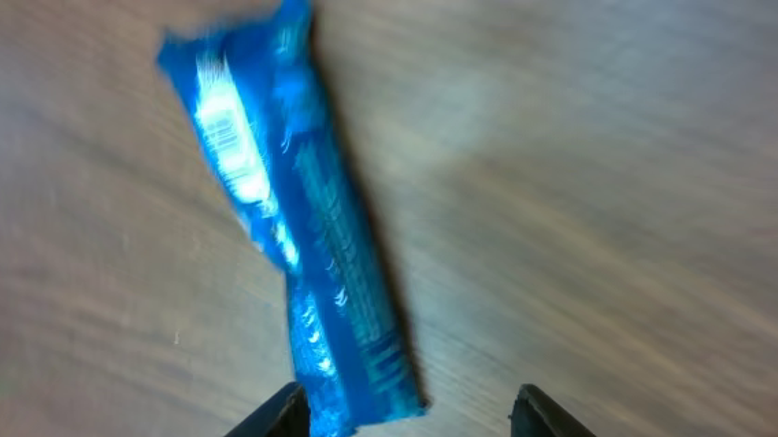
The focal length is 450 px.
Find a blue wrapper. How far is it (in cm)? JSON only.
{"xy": [240, 70], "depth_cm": 16.4}
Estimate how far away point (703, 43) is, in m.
0.150
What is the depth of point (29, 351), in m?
0.280
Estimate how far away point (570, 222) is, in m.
0.179
